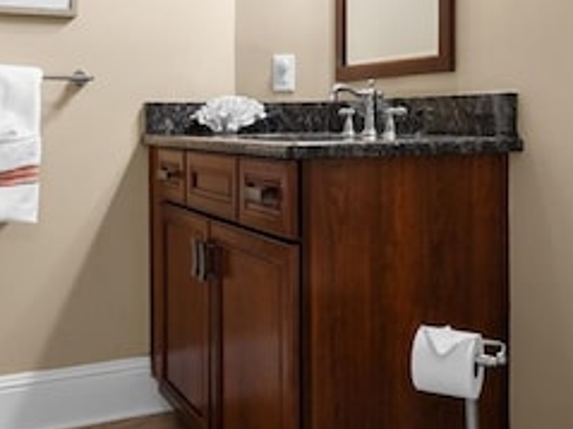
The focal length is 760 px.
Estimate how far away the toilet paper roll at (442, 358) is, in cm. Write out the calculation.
Opposite edges: (446, 326), (446, 396)
Real span ≈ 11.7 cm
Span in the image = 396 - 326 = 70 px
Depth = focal length × real span / span in the image = 760 × 11.7 / 70 = 127.0 cm
